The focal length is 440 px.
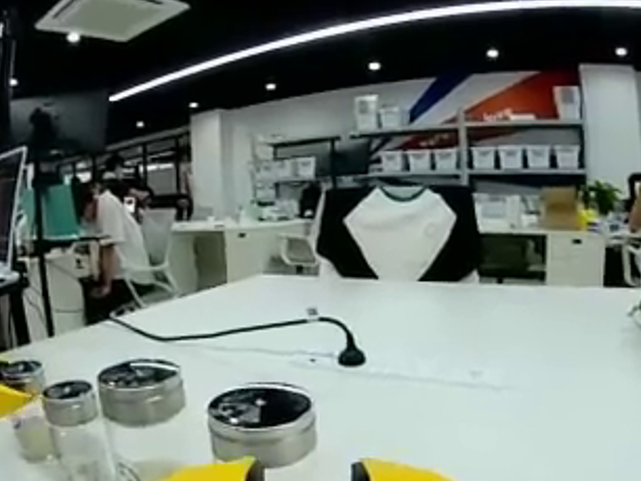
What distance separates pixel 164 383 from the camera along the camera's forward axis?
0.782 feet

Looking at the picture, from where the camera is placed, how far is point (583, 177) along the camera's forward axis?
4.15 m

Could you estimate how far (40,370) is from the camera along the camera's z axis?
0.33m

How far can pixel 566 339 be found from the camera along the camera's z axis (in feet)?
1.99

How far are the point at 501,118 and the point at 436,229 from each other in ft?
13.33

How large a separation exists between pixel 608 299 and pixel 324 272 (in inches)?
30.14

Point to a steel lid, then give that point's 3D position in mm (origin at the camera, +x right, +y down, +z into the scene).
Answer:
(265,419), at (-25, 82, 193)

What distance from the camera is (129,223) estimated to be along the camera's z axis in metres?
2.41

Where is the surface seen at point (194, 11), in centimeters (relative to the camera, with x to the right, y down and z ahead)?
(-109.7, -204.8, 346.3)

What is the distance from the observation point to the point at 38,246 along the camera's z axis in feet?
5.63

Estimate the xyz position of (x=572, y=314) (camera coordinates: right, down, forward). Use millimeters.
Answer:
(478, 133, 736)

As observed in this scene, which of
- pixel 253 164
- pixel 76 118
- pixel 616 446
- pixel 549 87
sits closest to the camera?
pixel 616 446

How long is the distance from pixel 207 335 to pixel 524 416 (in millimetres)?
483

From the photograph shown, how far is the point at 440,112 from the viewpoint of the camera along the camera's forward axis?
16.920 feet

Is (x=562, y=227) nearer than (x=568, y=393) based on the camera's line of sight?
No

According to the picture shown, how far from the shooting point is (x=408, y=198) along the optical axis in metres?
1.29

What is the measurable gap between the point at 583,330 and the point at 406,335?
0.30m
